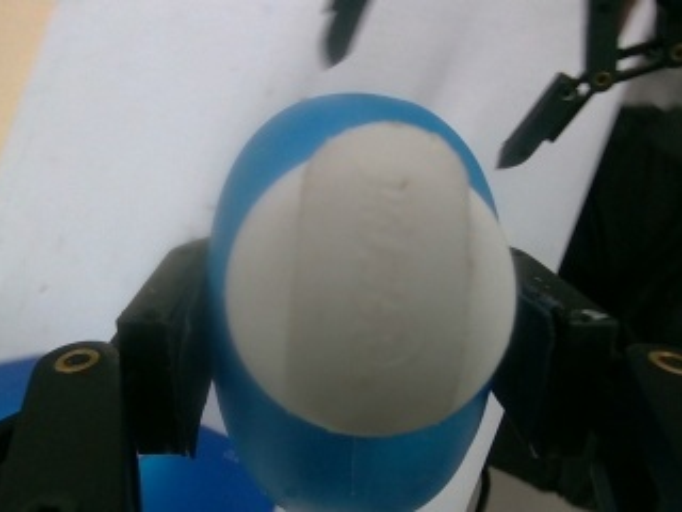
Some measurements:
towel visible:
NO.
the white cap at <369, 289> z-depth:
67mm.
